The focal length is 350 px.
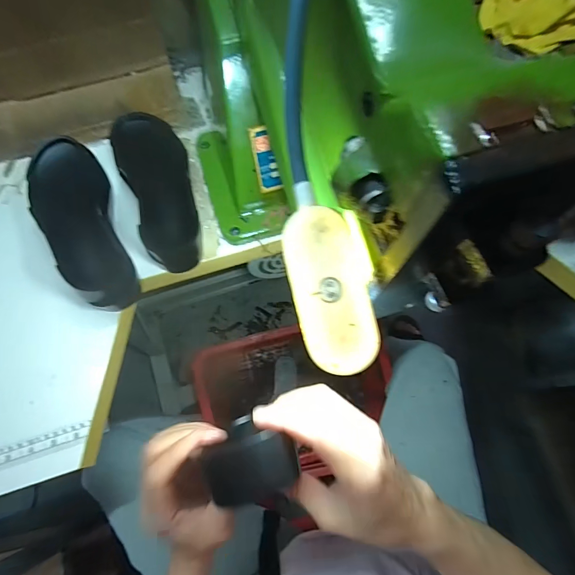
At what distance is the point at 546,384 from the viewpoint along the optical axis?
860 mm

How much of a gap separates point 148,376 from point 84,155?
70.1cm

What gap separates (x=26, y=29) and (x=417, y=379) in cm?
79.1

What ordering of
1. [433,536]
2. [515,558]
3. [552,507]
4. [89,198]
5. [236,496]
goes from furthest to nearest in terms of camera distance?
1. [552,507]
2. [89,198]
3. [515,558]
4. [433,536]
5. [236,496]

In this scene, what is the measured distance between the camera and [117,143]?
0.514 m

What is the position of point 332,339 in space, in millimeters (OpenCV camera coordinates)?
(21, 26, 169)

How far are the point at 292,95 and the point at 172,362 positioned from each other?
985 millimetres

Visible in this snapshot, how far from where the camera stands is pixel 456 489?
51.6 cm

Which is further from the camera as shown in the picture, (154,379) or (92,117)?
(154,379)

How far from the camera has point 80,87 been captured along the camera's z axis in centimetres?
57.6

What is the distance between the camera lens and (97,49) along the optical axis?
558mm

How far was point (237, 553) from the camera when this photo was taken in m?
0.443

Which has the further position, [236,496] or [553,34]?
[553,34]

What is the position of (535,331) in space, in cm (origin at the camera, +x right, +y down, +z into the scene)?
(80.3, 15.4, 117.1)

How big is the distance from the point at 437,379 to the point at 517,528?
724mm

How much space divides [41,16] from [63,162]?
0.673ft

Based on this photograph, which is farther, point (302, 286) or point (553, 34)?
point (553, 34)

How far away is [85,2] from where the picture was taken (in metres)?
0.516

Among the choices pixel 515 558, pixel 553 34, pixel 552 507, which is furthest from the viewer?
pixel 552 507

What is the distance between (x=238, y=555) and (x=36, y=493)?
847 mm

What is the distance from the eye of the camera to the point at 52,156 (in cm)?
47.9

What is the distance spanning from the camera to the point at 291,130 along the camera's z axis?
0.175m

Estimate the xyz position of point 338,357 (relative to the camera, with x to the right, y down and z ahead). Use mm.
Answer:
(24, 35, 169)
